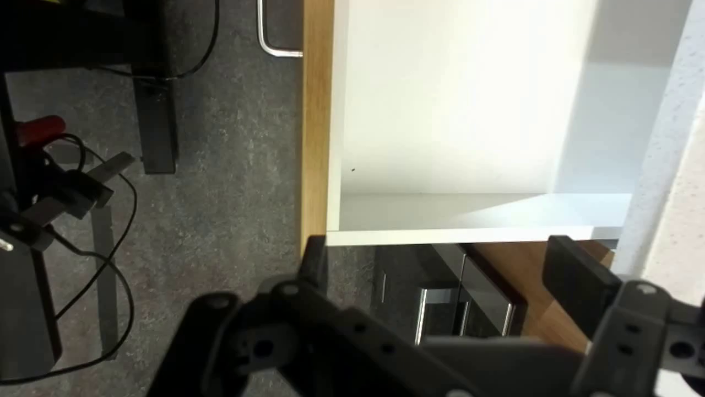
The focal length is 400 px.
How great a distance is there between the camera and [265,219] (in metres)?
1.16

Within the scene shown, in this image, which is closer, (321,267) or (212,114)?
(321,267)

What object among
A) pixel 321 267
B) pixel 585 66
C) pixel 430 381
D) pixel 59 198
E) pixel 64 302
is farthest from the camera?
pixel 64 302

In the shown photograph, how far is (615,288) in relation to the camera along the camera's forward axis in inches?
4.79

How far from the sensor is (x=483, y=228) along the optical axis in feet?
1.18

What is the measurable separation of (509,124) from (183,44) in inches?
33.58

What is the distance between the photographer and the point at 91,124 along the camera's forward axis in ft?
3.31

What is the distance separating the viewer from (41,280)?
33.9 cm

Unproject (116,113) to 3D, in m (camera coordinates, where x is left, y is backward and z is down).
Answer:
(0.592, -1.007, -0.212)

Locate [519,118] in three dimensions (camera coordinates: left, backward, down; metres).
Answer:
(-0.174, -0.424, -0.084)

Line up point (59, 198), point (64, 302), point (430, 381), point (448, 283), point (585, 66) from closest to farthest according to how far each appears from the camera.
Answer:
point (430, 381) < point (59, 198) < point (585, 66) < point (448, 283) < point (64, 302)

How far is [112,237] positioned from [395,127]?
3.339 feet

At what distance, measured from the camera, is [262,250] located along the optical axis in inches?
46.85

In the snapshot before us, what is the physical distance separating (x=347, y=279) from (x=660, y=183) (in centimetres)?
104.9

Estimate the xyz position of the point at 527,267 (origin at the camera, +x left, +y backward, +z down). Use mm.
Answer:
(-207, -484, 82)

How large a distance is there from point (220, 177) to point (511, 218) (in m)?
0.88

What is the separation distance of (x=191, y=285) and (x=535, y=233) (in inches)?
42.24

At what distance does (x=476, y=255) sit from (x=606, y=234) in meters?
0.22

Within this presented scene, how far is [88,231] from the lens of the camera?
110.6cm

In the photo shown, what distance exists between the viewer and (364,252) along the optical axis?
124.5 centimetres

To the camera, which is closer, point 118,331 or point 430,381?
point 430,381

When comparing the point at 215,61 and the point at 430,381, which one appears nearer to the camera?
the point at 430,381

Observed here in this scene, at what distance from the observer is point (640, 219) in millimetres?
295
